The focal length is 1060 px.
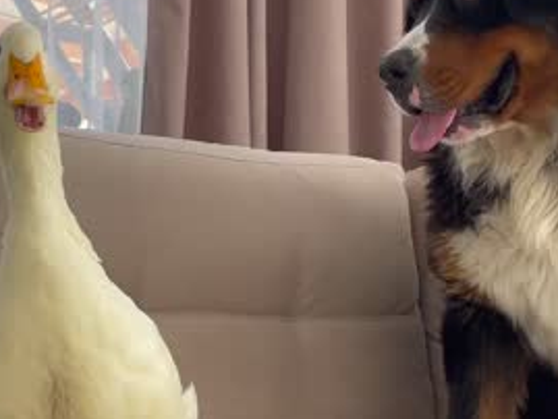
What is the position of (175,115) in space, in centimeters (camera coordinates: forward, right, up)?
(168, -16, 15)

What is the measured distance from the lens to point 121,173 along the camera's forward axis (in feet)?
4.33

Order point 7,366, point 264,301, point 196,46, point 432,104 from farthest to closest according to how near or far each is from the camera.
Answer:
point 196,46
point 264,301
point 432,104
point 7,366

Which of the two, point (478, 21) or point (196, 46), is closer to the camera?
point (478, 21)

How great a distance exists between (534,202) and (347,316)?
13.5 inches

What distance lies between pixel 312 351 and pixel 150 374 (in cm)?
59

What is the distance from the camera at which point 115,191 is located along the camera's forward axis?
1.31 meters

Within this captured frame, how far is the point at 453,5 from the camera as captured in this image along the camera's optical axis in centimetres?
123

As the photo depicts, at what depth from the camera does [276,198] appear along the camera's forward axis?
1427 millimetres

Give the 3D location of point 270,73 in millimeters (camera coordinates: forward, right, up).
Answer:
(1903, -14, 243)

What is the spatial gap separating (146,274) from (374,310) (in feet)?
1.15

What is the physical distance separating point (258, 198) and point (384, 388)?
0.32m

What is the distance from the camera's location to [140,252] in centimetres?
132

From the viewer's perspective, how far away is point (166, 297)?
1.34m

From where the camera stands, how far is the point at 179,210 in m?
1.35

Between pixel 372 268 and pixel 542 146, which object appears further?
pixel 372 268

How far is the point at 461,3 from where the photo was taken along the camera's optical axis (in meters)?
1.22

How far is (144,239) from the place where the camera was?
52.2 inches

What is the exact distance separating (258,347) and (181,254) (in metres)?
0.16

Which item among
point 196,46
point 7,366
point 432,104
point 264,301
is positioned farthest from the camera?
point 196,46

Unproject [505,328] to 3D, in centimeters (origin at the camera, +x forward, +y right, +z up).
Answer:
(128, 27, -14)

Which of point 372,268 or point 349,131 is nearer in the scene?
point 372,268

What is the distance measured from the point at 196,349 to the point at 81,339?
1.72 feet
